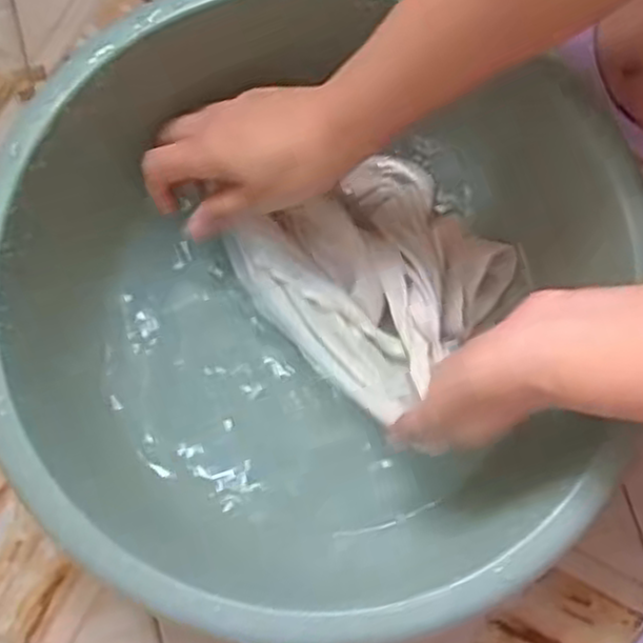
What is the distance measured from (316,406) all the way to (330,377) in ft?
0.07

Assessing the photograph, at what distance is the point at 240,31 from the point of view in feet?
1.44

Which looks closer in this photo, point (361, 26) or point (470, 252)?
point (361, 26)

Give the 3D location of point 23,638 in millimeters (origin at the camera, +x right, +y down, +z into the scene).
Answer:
(-177, 188, 476)

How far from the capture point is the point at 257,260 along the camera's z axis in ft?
1.58

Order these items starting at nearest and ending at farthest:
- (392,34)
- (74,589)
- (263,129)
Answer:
(392,34)
(263,129)
(74,589)

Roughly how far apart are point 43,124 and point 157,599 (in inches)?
9.48

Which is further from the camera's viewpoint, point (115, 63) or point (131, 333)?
point (131, 333)

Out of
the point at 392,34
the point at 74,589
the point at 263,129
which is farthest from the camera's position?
the point at 74,589

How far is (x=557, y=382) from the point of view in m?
0.33

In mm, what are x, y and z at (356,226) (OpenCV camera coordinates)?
(22, -60, 505)

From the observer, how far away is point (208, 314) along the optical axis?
0.50 metres

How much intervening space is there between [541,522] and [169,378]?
23.6cm

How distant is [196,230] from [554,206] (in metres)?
0.22

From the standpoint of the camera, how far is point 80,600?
479 mm

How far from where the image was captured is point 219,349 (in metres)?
0.49

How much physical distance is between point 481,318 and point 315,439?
0.13 m

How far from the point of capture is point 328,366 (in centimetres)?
48.6

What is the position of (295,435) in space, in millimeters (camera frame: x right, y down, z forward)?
(-16, 69, 487)

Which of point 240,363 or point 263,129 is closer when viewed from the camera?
point 263,129

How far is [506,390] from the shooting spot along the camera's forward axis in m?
0.34

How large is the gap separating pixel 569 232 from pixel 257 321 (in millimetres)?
201

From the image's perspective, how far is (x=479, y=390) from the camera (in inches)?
13.82
